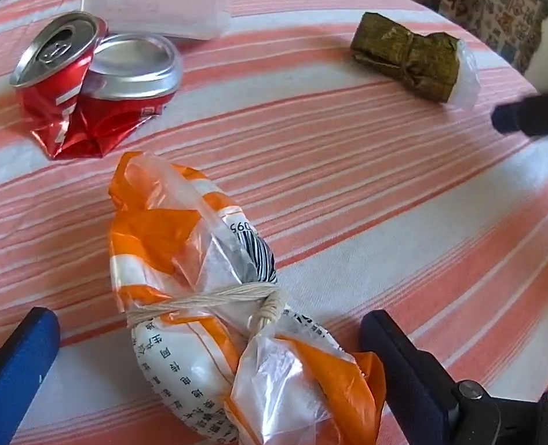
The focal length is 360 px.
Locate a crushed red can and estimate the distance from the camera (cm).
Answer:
[88,83], 13.4 cm

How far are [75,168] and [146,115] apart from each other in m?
0.041

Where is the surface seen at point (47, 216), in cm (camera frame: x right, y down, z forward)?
(-8.9, -0.2, 12.1)

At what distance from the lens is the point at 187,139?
0.505ft

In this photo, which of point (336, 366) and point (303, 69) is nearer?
point (336, 366)

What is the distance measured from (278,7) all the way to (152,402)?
11.21 inches

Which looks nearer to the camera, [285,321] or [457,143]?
[285,321]

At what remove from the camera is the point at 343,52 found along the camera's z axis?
0.732 ft

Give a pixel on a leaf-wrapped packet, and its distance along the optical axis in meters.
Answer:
(407,56), 0.200 meters

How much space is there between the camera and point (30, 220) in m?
0.118

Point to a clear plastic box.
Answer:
[154, 8]

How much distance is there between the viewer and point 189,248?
0.088m

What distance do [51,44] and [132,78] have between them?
4.9 cm

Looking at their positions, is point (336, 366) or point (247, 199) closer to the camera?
point (336, 366)

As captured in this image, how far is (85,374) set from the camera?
0.093 m

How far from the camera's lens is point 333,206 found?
0.146m

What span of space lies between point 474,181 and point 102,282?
18.4cm

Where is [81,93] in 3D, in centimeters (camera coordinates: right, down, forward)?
(-8.3, -5.8, 13.3)

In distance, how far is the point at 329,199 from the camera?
0.483 ft

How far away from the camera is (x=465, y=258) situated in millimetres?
143
